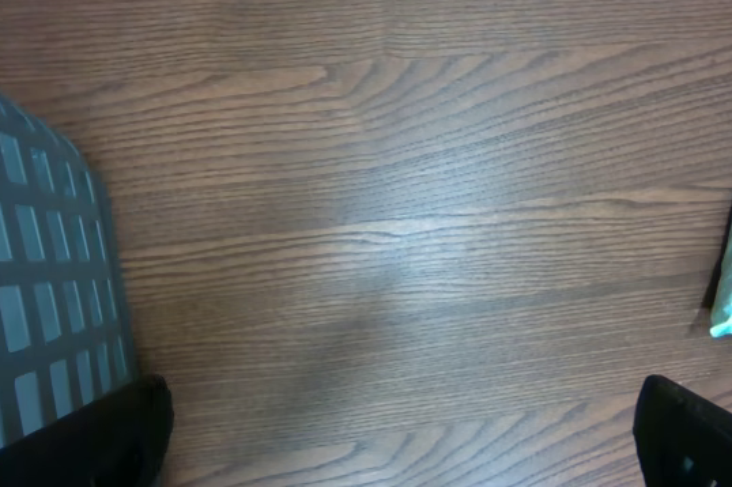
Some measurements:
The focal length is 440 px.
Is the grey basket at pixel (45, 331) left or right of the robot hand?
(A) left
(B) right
A
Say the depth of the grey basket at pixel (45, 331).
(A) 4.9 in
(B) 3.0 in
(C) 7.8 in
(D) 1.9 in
C
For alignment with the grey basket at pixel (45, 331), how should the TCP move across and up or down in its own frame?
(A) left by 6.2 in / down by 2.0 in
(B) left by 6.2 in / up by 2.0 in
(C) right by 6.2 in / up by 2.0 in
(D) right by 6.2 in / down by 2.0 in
A
